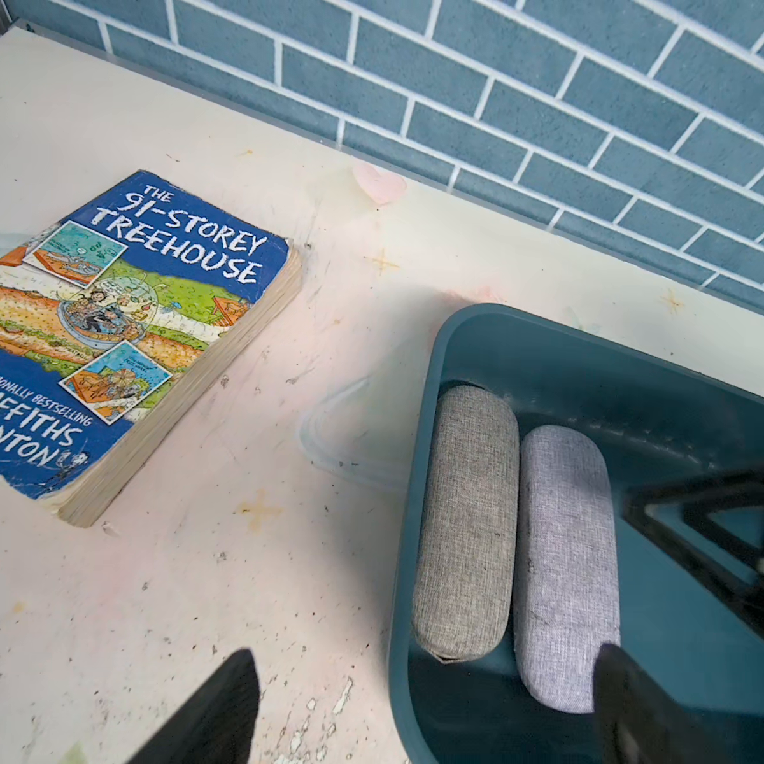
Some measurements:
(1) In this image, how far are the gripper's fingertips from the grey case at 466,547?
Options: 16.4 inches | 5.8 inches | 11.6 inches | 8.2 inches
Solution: 5.8 inches
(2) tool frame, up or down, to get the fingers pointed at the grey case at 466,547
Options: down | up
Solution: down
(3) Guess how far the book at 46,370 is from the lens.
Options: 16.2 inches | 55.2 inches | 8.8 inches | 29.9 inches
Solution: 8.8 inches
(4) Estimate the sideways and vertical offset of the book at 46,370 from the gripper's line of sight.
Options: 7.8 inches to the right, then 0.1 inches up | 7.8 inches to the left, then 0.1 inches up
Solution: 7.8 inches to the left, then 0.1 inches up
